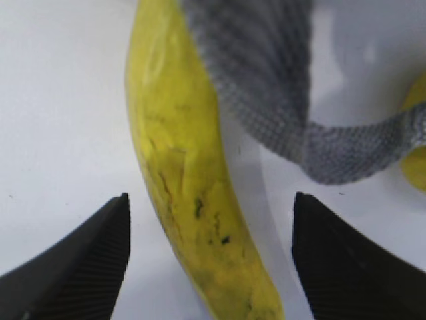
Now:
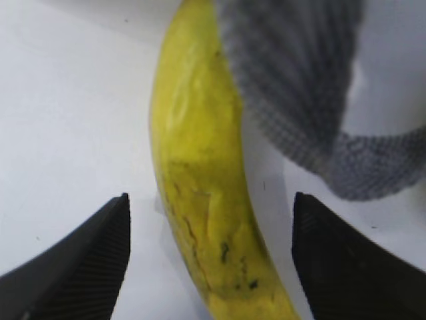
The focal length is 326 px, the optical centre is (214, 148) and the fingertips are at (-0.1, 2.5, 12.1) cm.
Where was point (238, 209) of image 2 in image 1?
[213, 166]
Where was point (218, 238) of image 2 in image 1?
[193, 194]
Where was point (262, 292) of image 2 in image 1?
[233, 247]
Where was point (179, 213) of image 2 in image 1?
[154, 168]
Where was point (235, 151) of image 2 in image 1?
[212, 111]
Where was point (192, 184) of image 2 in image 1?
[168, 140]
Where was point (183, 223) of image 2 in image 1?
[158, 179]
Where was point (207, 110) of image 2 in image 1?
[183, 67]
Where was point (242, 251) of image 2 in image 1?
[216, 208]
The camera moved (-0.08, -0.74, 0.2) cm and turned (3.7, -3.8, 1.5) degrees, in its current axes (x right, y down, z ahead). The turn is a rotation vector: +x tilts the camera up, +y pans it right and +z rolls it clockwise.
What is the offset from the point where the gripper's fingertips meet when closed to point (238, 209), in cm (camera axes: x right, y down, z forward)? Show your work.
Match in image 1: (213, 166)
Lens distortion: small
With the camera's turn undone = (213, 166) rotated by (-3.7, 3.8, -1.5) degrees = (235, 187)
Parallax in y = 187 - 209 = -22 px
Pixels from centre = 187 - 148 = 39 px
Depth = (focal length * move down - pixels from centre * move ahead) / parallax = (326 * (-0.74) - 39 * 0.2) / (-22) = (-241.24 - 7.8) / (-22) = -249.04 / (-22) = 11.3 cm
Right of the camera = (x - centre x) * depth / focal length = (238 - 214) * 11.3 / 326 = 0.8 cm
Down from the camera = (y - centre y) * depth / focal length = (209 - 148) * 11.3 / 326 = 2.1 cm
Offset = (right, down, depth) - fingertips = (0.8, 2.1, 11.3) - (-0.1, 2.5, 12.1) = (0.9, -0.4, -0.8) cm
Would the fingertips close on that exact spot? yes
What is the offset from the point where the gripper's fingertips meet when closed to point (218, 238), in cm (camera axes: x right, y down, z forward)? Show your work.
Match in image 1: (193, 194)
Lens distortion: small
With the camera's turn undone = (193, 194) rotated by (-3.7, 3.8, -1.5) degrees = (216, 216)
Parallax in y = 216 - 238 = -22 px
Pixels from centre = 216 - 148 = 68 px
Depth = (focal length * move down - pixels from centre * move ahead) / parallax = (326 * (-0.74) - 68 * 0.2) / (-22) = (-241.24 - 13.6) / (-22) = -254.84 / (-22) = 11.6 cm
Right of the camera = (x - centre x) * depth / focal length = (218 - 214) * 11.6 / 326 = 0.1 cm
Down from the camera = (y - centre y) * depth / focal length = (238 - 148) * 11.6 / 326 = 3.2 cm
Offset = (right, down, depth) - fingertips = (0.1, 3.2, 11.6) - (-0.1, 2.5, 12.1) = (0.2, 0.7, -0.5) cm
Would the fingertips close on that exact spot? yes
